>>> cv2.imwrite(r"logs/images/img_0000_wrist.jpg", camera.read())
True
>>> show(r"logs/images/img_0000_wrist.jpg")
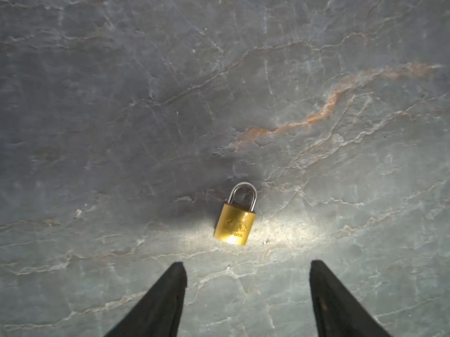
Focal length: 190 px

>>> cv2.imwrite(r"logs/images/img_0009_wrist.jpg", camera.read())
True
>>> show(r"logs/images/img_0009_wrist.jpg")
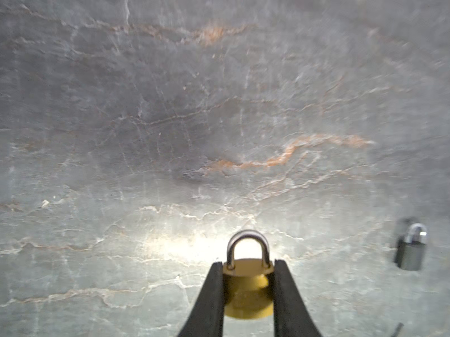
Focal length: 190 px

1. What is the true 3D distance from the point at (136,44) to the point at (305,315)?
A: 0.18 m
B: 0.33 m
A
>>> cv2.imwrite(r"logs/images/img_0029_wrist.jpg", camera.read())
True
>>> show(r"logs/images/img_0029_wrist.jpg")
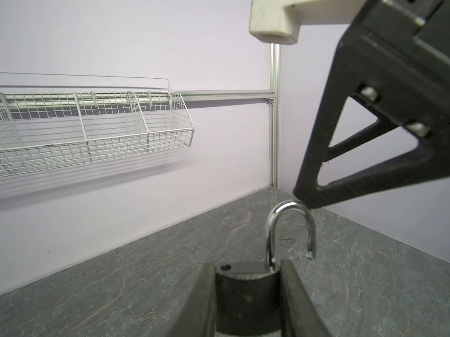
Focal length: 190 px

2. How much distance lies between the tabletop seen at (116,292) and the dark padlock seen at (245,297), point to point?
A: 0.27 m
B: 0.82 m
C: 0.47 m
C
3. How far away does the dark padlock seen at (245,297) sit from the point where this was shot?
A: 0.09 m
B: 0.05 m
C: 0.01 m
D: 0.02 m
A
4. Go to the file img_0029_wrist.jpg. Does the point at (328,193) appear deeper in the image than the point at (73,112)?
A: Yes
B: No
B
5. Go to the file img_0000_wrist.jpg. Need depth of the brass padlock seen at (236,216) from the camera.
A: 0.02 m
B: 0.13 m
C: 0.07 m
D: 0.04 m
B
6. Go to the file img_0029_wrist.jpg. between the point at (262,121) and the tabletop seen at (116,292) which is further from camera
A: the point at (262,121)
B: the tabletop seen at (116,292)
A
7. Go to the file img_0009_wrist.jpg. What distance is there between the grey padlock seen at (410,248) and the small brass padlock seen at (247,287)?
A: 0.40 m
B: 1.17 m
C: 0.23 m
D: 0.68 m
C
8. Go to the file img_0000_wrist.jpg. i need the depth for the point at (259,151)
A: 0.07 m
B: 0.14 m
B
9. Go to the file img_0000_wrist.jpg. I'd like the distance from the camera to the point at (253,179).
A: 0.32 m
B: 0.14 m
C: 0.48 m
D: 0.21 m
B
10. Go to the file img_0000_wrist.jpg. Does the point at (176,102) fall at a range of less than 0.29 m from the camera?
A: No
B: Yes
B
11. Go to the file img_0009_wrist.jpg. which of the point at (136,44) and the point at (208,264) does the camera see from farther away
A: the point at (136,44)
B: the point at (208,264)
B
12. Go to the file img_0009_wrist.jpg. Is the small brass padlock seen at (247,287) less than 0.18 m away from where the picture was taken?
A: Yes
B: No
A
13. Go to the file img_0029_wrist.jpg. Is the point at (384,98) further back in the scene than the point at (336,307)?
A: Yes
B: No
B
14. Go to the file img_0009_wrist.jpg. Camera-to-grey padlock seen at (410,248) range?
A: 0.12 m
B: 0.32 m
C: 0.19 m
C
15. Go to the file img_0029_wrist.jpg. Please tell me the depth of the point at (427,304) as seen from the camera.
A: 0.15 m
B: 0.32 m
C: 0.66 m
B
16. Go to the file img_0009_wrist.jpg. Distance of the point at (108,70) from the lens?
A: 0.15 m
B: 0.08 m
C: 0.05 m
A
